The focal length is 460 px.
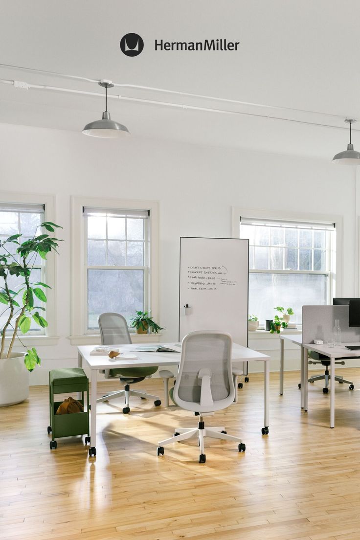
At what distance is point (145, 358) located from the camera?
12.5ft

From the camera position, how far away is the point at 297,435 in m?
3.95

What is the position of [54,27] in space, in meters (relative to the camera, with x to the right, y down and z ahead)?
(-0.86, -1.66, 3.13)

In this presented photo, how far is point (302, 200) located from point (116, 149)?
291cm

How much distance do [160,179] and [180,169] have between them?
325mm

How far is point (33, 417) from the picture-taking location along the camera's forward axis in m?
4.42

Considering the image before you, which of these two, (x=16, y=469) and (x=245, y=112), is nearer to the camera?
(x=16, y=469)

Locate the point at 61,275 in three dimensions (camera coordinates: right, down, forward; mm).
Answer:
(-1486, 71, 5766)

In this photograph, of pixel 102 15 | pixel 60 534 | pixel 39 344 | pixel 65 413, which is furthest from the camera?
pixel 39 344

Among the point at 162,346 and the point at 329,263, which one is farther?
the point at 329,263

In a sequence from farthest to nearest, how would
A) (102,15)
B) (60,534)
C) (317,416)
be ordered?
(317,416)
(102,15)
(60,534)

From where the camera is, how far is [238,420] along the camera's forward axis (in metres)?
4.30

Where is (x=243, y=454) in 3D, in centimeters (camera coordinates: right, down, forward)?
(48, 141, 350)

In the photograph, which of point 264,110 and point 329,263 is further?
point 329,263

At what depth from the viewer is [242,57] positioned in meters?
3.56

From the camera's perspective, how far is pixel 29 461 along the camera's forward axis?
3365 mm

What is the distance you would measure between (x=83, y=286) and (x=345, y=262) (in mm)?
4115

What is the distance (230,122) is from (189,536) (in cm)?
430

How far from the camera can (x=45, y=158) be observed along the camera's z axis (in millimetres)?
5711

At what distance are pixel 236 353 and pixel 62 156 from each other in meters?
3.45

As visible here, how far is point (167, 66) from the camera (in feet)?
12.3

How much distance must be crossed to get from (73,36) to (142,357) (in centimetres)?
250

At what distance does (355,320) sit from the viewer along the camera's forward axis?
478 cm
